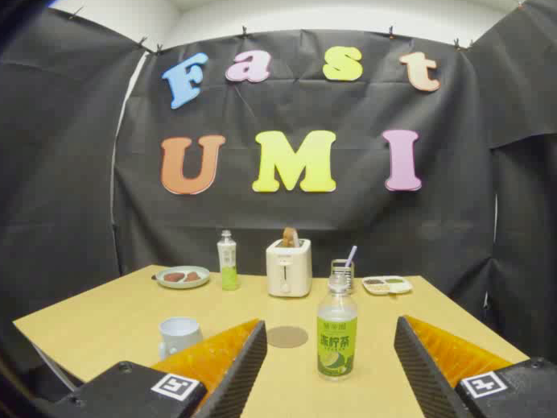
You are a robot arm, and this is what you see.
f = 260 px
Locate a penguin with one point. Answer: No penguin visible
Locate the worktop with one point. Answer: <308, 406>
Between the point at <519, 255> and the point at <493, 338>, which is further from where the shot was taken? Answer: The point at <519, 255>
Depth of the point at <352, 125> from the viewer? Answer: 1.031 m
